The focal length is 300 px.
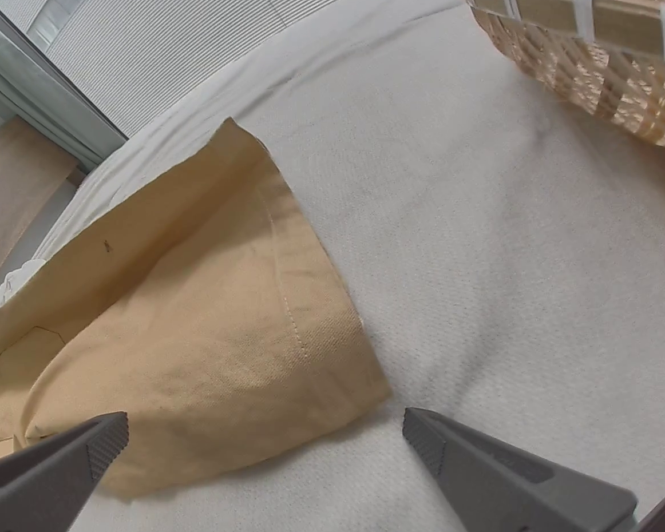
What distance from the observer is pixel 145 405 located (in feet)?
0.317

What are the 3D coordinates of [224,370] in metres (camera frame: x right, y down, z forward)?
(-0.038, 0.038, 0.098)

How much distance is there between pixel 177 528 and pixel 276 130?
32.0cm

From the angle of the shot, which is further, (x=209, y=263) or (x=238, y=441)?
(x=209, y=263)

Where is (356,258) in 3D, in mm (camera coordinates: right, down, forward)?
(12, -4, 146)

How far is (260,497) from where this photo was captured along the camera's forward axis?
96mm

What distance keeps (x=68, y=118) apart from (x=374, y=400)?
1459 millimetres

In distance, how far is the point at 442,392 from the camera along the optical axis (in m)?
0.095

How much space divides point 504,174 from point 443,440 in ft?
0.394

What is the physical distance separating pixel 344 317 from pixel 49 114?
147.1 centimetres

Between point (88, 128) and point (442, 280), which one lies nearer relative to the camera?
point (442, 280)

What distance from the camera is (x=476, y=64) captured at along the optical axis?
200 mm

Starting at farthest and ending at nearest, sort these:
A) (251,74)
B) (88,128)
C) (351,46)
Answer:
(88,128) > (251,74) > (351,46)

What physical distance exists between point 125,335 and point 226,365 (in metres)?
0.094

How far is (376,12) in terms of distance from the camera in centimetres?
40.8

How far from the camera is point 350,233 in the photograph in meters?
0.158

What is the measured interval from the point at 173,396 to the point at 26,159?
1439mm

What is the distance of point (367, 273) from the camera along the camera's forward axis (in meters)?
0.138

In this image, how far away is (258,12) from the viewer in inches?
33.26

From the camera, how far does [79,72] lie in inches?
32.21

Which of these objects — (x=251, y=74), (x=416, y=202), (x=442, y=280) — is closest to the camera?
(x=442, y=280)

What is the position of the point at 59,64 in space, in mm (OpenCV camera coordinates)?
(-1102, -890, 756)

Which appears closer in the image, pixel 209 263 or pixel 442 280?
pixel 442 280
